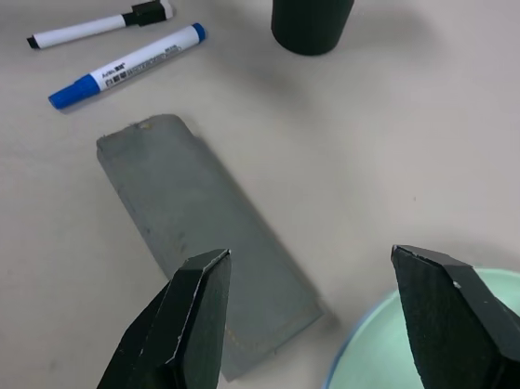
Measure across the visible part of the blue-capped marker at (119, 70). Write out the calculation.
Actual size ≈ 12.1 cm
Edge pixels: (51, 103), (204, 30)
Size in the image = √((204 - 51)² + (103 - 30)²) = 170 px
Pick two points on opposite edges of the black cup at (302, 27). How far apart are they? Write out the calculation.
Actual size ≈ 5.3 cm
Edge pixels: (272, 27), (343, 27)
Size in the image = 343 - 272 = 71 px
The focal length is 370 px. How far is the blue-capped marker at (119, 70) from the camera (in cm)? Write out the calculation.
Depth = focal length × actual size / size in the image = 370 × 12.1 / 170 = 26.3 cm
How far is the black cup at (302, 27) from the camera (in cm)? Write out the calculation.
Depth = focal length × actual size / size in the image = 370 × 5.3 / 71 = 27.6 cm
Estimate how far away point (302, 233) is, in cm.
22.0
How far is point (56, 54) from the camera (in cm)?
26.0
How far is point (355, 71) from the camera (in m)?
0.280
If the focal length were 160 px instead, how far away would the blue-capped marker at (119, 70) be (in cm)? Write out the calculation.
Depth = focal length × actual size / size in the image = 160 × 12.1 / 170 = 11.4 cm
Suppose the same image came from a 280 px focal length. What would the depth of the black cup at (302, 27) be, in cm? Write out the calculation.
Depth = focal length × actual size / size in the image = 280 × 5.3 / 71 = 20.9 cm
